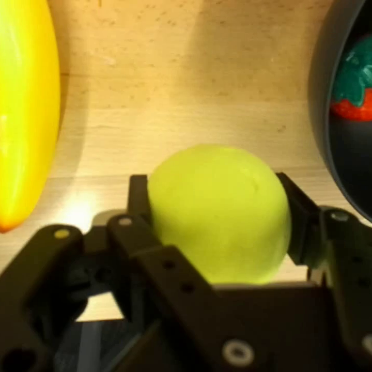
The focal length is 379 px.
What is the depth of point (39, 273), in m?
0.097
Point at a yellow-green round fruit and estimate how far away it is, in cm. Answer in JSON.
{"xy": [221, 222], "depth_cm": 13.3}
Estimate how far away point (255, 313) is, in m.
0.086
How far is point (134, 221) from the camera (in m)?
0.122
